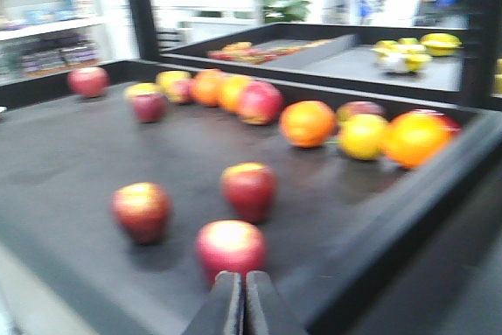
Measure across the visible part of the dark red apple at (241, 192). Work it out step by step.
Real span ≈ 7.4 cm
Opposite edges: (222, 192), (275, 192)
Apparent span = 275 - 222 = 53 px
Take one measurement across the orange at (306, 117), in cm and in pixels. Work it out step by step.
Real span ≈ 9.1 cm
Opposite edges: (306, 101), (306, 147)
Apparent span = 147 - 101 = 46 px
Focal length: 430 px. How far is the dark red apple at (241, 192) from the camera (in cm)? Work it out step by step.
Distance from the camera = focal length · real span / apparent span = 430 · 7.4 / 53 = 60.0 cm
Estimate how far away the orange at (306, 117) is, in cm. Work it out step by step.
Distance from the camera = focal length · real span / apparent span = 430 · 9.1 / 46 = 85.1 cm
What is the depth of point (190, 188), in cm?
74.8
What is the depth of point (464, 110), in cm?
80.8
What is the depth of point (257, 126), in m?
1.019
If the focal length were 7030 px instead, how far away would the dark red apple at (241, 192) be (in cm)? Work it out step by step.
Distance from the camera = focal length · real span / apparent span = 7030 · 7.4 / 53 = 981.5 cm
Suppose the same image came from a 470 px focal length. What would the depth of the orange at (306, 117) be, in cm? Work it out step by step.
Distance from the camera = focal length · real span / apparent span = 470 · 9.1 / 46 = 93.0 cm
